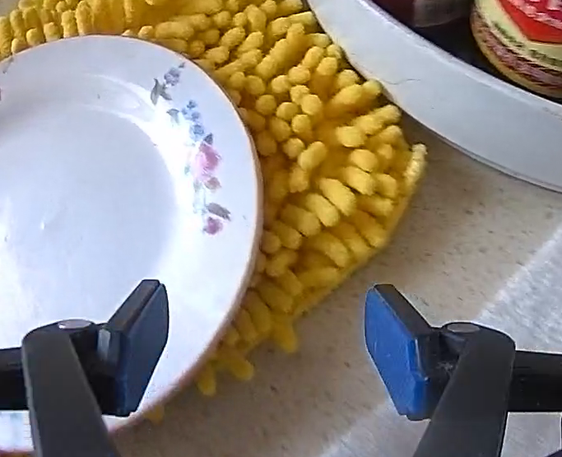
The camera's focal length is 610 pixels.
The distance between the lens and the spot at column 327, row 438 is 19.5 cm.
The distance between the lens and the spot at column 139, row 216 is 22.0 cm.
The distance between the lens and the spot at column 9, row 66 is 24.8 cm.
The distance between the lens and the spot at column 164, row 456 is 19.7 cm.
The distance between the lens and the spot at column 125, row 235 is 21.8 cm.
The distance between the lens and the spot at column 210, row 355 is 18.5 cm.
